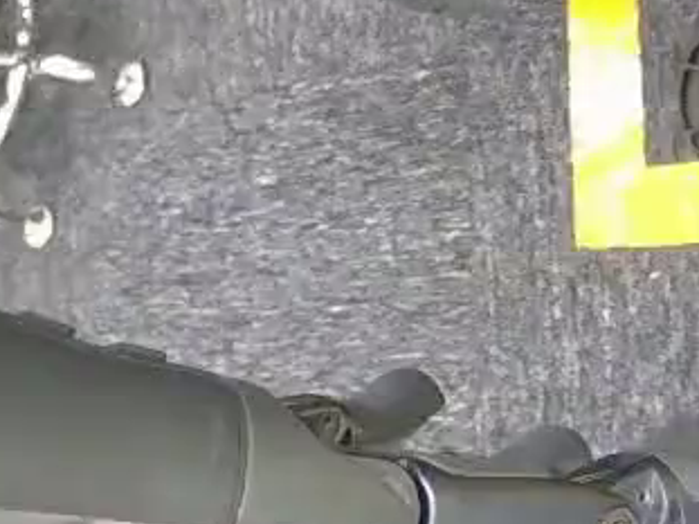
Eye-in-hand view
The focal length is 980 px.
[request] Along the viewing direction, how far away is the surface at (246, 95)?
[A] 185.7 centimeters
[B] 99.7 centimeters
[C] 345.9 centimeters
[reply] B
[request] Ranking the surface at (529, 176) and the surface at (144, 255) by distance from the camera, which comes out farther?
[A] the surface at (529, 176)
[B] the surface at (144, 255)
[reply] B
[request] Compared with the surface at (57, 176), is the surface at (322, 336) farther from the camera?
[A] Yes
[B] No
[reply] B
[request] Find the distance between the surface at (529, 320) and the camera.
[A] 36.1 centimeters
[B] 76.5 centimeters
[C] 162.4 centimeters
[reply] B
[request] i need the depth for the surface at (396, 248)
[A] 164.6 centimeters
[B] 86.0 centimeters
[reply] B
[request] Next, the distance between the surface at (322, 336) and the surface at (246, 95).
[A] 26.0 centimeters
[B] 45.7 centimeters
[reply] A
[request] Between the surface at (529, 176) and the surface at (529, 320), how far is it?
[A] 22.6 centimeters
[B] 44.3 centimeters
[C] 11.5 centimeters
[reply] C
